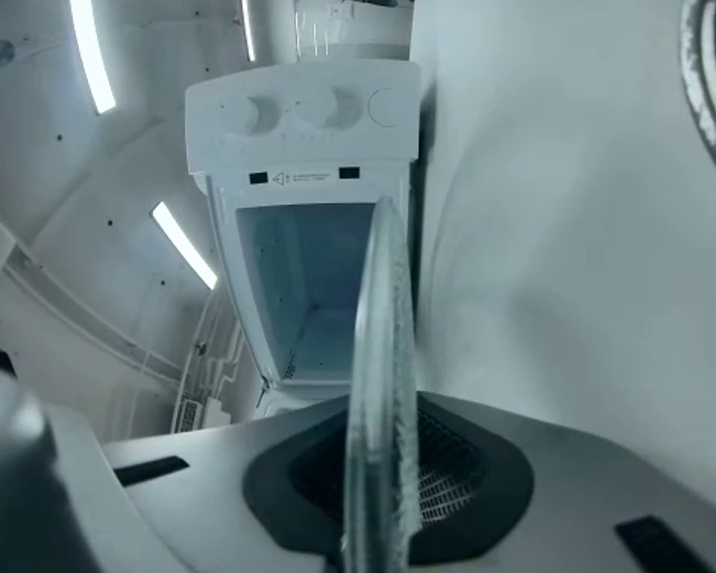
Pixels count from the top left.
Question: The spot at pixel (237, 249): more than 5 inches from the lens or not? Answer yes or no.
Answer: yes

Question: Can you tell how far the spot at pixel (205, 319) is from the camera?
Answer: 112.1 inches

Question: Between the spot at pixel (430, 172) and the spot at pixel (228, 346), which is nearer the lens?
Answer: the spot at pixel (430, 172)

